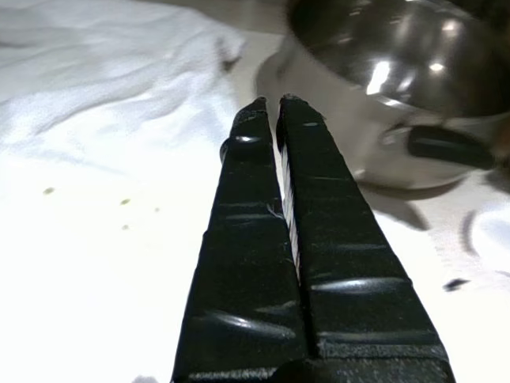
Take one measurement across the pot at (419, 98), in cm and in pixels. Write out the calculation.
True size ≈ 20.3 cm
Endpoints: (287, 34), (494, 135)
Size in the image = √((494 - 287)² + (135 - 34)²) = 230 px
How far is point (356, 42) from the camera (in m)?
0.604
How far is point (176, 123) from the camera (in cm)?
50.2
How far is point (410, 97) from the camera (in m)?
0.576
